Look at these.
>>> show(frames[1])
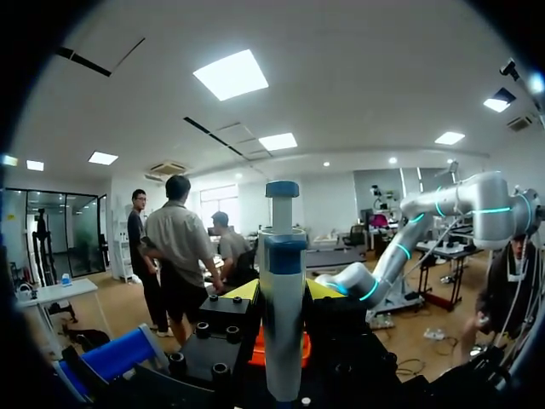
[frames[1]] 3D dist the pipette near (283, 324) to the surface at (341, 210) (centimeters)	531
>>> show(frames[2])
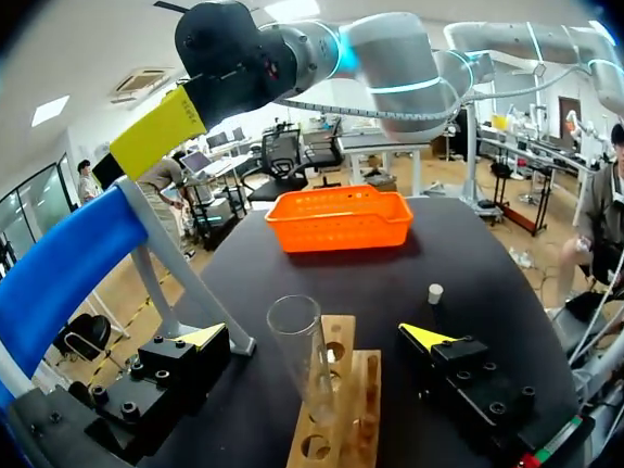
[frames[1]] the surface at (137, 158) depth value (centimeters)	258
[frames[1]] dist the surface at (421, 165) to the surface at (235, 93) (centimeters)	562
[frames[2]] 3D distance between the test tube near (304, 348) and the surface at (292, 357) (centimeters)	1
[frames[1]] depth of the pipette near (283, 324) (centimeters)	9
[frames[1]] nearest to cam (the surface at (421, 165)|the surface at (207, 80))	surface at (207, 80)
